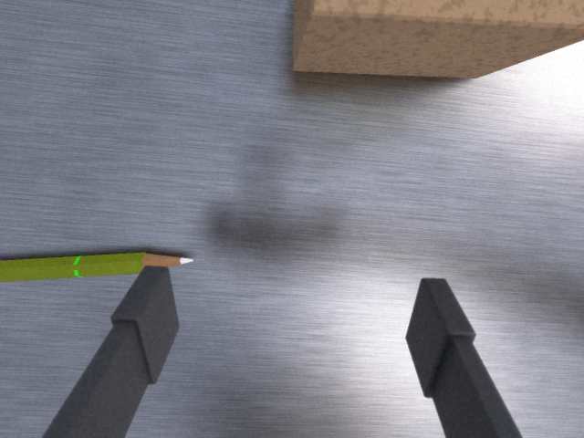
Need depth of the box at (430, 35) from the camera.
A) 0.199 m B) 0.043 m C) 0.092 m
C
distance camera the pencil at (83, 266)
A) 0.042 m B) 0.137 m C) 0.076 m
B
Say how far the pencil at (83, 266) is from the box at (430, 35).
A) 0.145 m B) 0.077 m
A
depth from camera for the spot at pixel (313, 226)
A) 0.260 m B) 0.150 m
B
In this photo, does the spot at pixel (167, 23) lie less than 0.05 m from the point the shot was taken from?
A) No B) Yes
A
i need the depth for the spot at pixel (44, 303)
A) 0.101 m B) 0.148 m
B
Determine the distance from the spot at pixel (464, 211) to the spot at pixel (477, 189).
0.011 m
